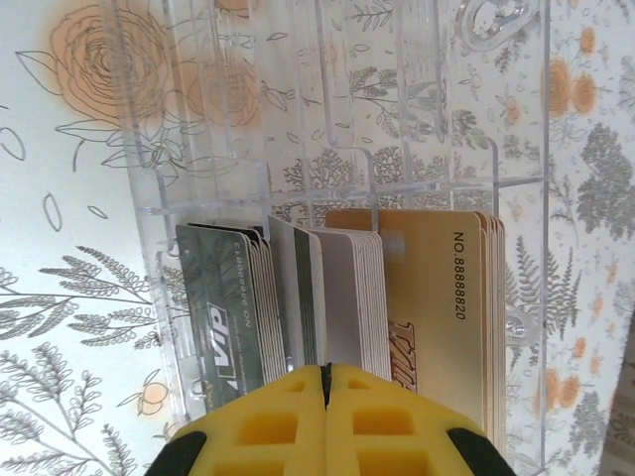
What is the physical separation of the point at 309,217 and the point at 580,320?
0.288 metres

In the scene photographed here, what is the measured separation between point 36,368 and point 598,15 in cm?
41.6

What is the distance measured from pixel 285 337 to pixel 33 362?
0.093 meters

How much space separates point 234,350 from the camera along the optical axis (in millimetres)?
132

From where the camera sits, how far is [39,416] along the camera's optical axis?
0.453ft

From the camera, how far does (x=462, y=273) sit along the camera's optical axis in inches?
4.16

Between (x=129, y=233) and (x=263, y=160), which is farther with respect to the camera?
(x=263, y=160)

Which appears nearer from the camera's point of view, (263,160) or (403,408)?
(403,408)

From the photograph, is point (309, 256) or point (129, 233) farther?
point (129, 233)

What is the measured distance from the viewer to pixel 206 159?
158 mm

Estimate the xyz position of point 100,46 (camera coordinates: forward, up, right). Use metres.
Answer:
(0.135, 0.068, -0.078)

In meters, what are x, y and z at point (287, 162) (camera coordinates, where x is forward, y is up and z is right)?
(0.177, 0.034, -0.015)

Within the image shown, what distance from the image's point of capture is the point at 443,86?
221 millimetres

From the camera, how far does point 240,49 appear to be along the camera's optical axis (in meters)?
0.160

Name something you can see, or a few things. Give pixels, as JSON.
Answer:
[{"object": "clear rack", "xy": [298, 148]}]

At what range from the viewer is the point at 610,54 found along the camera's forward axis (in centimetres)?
31.1

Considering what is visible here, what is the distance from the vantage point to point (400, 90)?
0.674 feet
